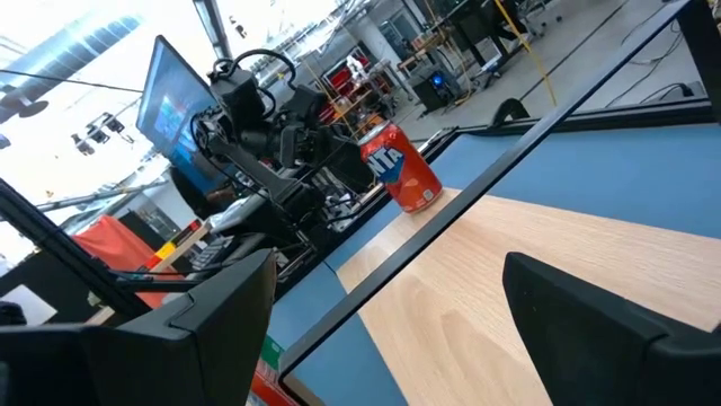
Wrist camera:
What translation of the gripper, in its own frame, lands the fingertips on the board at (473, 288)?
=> 72 mm to the right, 103 mm down, 143 mm forward
